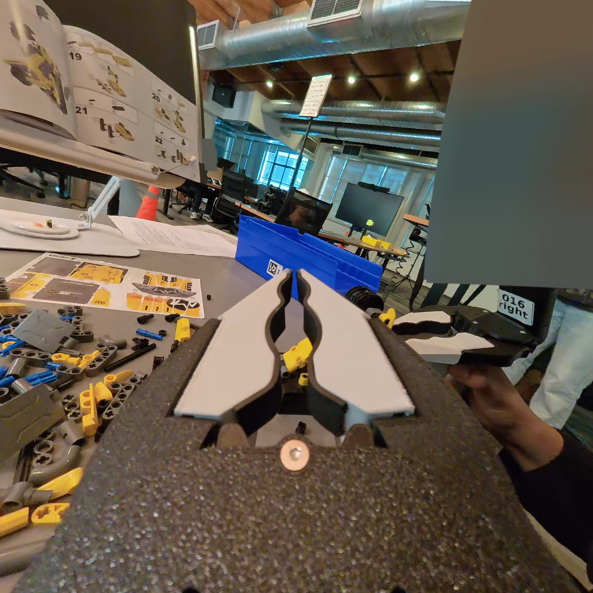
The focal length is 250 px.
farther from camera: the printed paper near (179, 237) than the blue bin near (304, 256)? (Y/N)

Y

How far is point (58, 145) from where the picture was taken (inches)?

10.9

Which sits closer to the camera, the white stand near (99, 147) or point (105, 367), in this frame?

point (105, 367)

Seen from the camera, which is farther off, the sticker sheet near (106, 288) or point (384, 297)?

point (384, 297)

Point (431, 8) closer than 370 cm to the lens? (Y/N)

Y

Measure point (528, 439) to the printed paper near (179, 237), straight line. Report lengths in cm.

67.9

